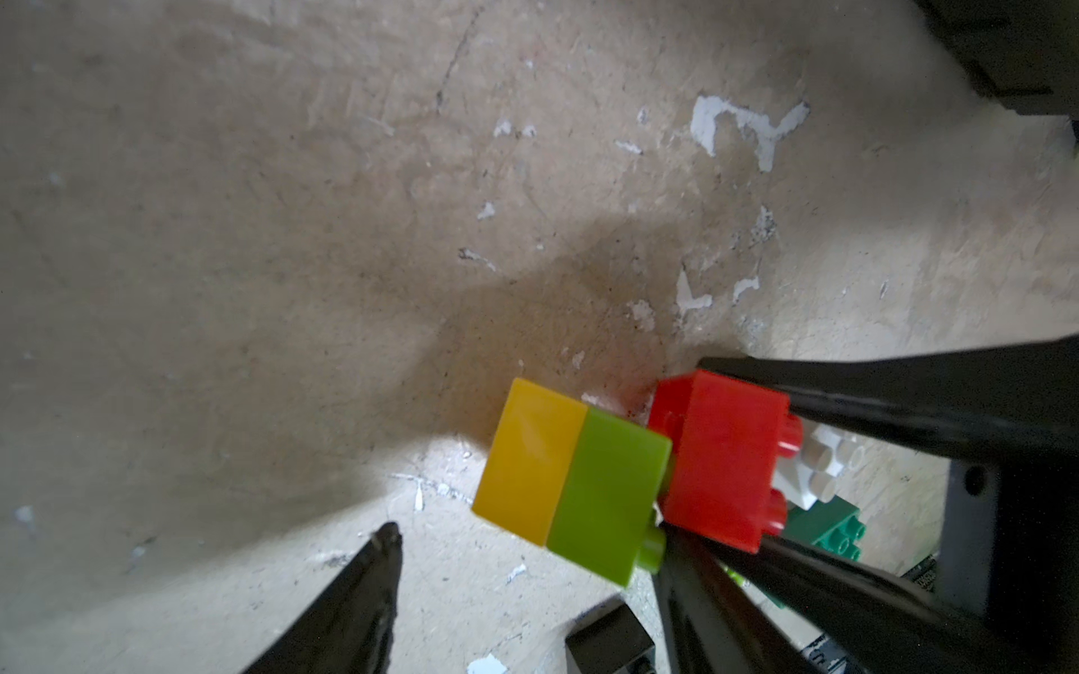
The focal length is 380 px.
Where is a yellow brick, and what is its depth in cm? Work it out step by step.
Position in the image: (541, 422)
Opposite edges: (491, 449), (566, 473)
Apparent size = √((566 - 491)² + (473 - 449)²) = 79 px
Actual size ≈ 1.8 cm
Depth = focal length · actual size / apparent size = 380 · 1.8 / 79 = 8.7 cm
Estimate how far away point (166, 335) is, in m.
0.079
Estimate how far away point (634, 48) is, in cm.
10.9
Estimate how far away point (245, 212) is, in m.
0.080
